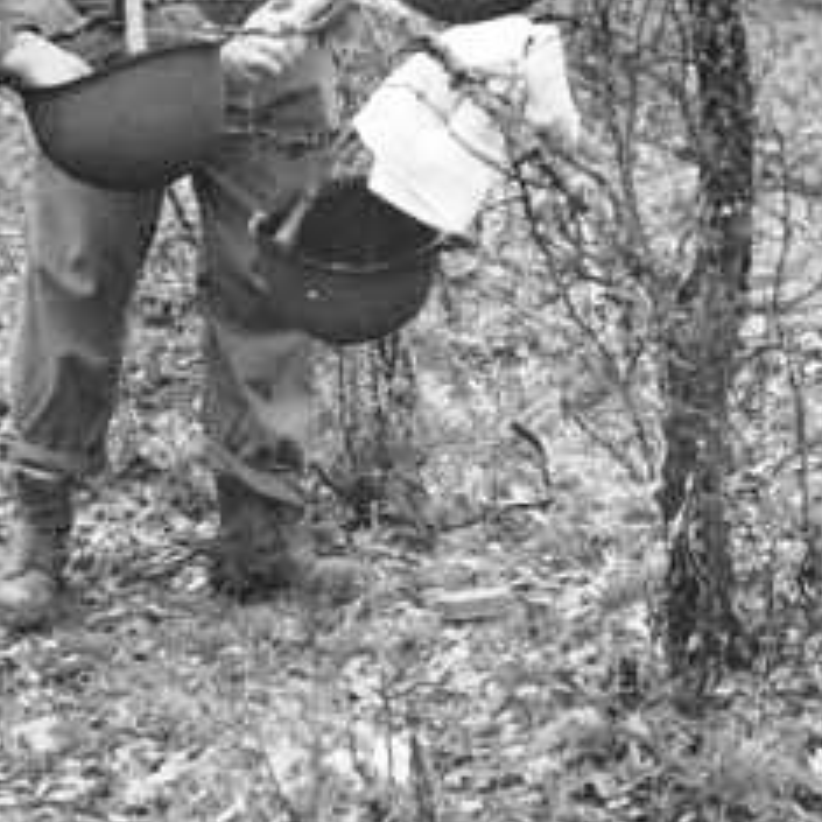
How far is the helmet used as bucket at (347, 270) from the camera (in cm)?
425.8
